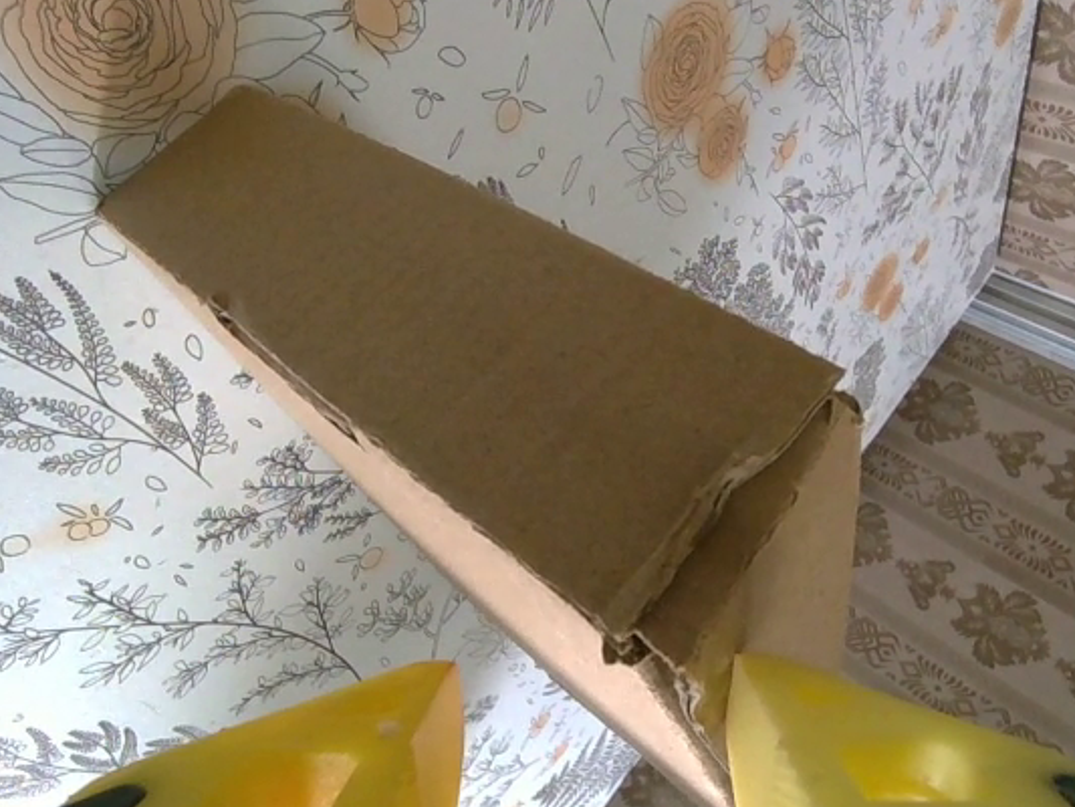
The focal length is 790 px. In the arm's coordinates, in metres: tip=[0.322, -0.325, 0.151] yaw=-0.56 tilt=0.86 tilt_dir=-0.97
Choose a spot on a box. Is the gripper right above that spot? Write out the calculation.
Box: pixel (474, 354)
Spot straight below the gripper: (594, 694)
Gap right in the picture ≈ 0.016 m, ignoring height (the point only appears left of the landing spot because of the viewpoint)
Gap up in the picture ≈ 0.024 m
Picture right, in the arm's axes = (cos(yaw), sin(yaw)) = (cos(-0.56), sin(-0.56)) = (0.847, -0.531)
Picture up, in the arm's axes = (-sin(yaw), cos(yaw)) = (0.531, 0.847)
Move = gap right × picture right + gap up × picture up = 0.016 × (0.847, -0.531) + 0.024 × (0.531, 0.847) = (0.026, 0.012) m
Target = tip + move = (0.322, -0.325) + (0.026, 0.012) = (0.348, -0.313) m
Distance to move = √(0.026² + 0.012²) = 0.029 m
Lined up (within 0.02 m)? 0.029 ≥ 0.02, so no
